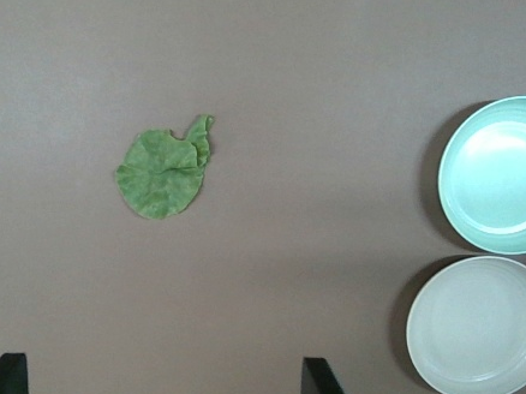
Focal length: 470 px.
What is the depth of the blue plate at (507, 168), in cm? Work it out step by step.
Actual size ≈ 19.6 cm
Edges: (506, 99), (506, 254)
Size in pixels = 254 − 99 = 155 px
Distance from the camera = focal length × actual size ÷ size in pixels = 470 × 19.6 ÷ 155 = 59.4 cm
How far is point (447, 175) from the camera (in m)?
0.586
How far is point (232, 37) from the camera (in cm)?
58.0
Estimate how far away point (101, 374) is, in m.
0.636
